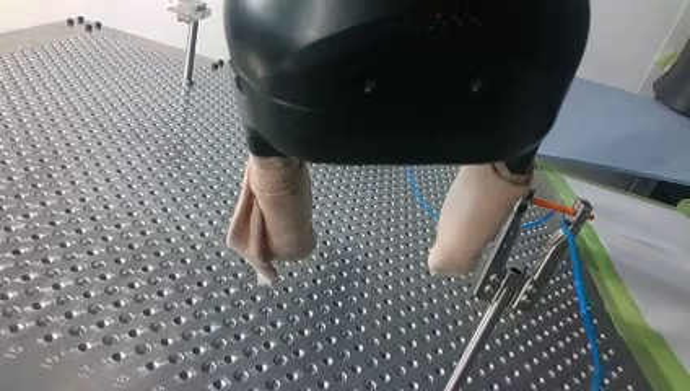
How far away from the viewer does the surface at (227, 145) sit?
570 mm.
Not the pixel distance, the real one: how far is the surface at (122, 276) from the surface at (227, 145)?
257 mm.
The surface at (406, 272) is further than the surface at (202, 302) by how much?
103 mm.
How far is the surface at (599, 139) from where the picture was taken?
965 mm.
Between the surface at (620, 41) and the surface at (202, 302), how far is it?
1454 mm.
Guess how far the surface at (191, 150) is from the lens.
534 mm.
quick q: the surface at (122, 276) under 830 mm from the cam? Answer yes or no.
Yes.
